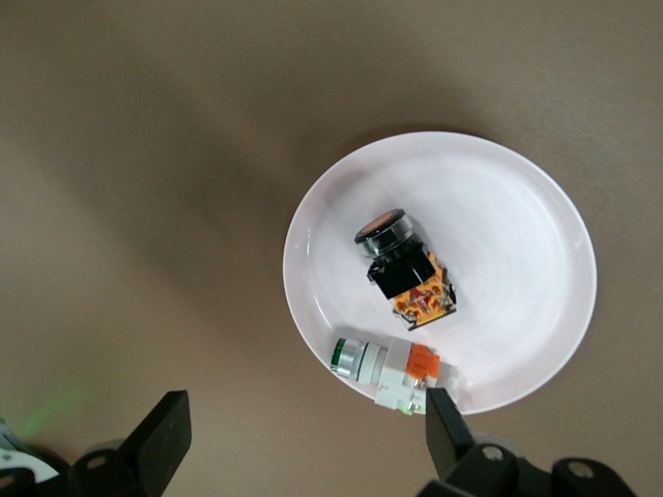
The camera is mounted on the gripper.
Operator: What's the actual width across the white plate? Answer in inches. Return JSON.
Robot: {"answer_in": 7.2}
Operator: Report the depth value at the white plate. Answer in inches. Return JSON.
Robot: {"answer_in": 9.2}
